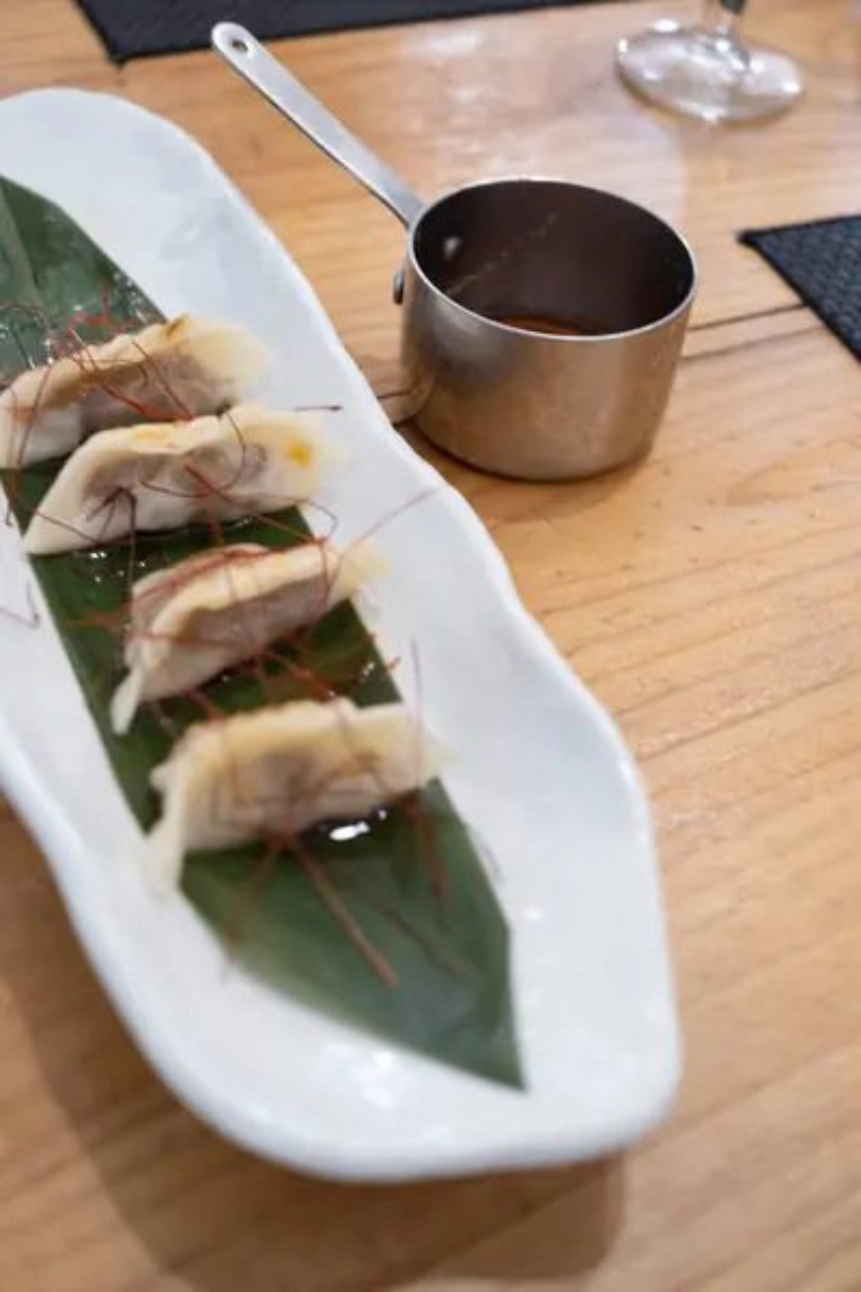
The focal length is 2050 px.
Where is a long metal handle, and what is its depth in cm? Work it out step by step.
Position in the image: (313, 119)
Opposite edges: (216, 26), (416, 216)
Size in pixels = sqrt((416 - 216)^2 + (216 - 26)^2) = 276 px
Real size ≈ 7.4 cm
Distance = focal length * real size / size in pixels = 2050 * 7.4 / 276 = 55.0 cm
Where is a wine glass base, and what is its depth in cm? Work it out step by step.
Position in the image: (707, 74)
Opposite edges: (618, 54), (801, 91)
Size in pixels = sqrt((801 - 618)^2 + (91 - 54)^2) = 187 px
Real size ≈ 6.5 cm
Distance = focal length * real size / size in pixels = 2050 * 6.5 / 187 = 71.3 cm
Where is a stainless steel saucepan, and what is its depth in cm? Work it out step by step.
Position in the image: (519, 304)
Opposite edges: (222, 24), (653, 433)
Size in pixels = sqrt((653 - 222)^2 + (433 - 24)^2) = 594 px
Real size ≈ 15.6 cm
Distance = focal length * real size / size in pixels = 2050 * 15.6 / 594 = 53.8 cm
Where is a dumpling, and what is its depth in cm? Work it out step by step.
Position in the image: (181, 476)
Opposite edges: (33, 517), (339, 444)
Size in pixels = sqrt((339 - 33)^2 + (517 - 444)^2) = 315 px
Real size ≈ 7.4 cm
Distance = focal length * real size / size in pixels = 2050 * 7.4 / 315 = 48.2 cm
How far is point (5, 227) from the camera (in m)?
0.553
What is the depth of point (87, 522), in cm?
47.8
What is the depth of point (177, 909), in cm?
40.5
